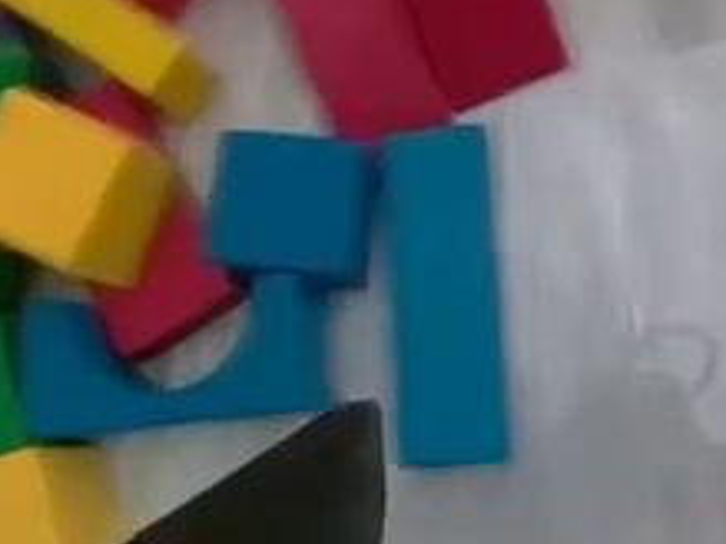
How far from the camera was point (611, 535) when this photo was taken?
0.782 feet

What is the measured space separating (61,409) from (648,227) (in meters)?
0.14

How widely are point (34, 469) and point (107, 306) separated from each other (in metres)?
0.04

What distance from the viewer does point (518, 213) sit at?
254 mm

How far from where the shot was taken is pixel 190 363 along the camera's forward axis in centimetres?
26.2

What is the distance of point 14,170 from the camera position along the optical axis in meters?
0.23

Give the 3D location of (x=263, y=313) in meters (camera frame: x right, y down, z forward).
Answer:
(-0.020, 0.009, 0.235)

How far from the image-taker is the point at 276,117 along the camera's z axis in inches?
10.66

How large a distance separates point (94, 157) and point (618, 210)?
0.379ft

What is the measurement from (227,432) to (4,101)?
0.09 m

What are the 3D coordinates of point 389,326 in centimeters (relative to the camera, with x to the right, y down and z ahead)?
(0.7, 1.3, 25.0)

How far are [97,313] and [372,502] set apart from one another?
16.9cm

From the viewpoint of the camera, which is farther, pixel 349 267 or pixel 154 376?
pixel 154 376

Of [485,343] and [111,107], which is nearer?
[485,343]

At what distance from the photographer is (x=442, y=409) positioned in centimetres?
23.5

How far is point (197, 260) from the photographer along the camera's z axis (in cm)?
25.2

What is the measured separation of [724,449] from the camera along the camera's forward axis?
23.5 centimetres

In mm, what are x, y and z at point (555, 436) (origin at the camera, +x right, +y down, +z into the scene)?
(45, 38, 245)

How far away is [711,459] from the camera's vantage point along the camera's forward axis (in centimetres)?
23.5

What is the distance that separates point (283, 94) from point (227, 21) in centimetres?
2.5
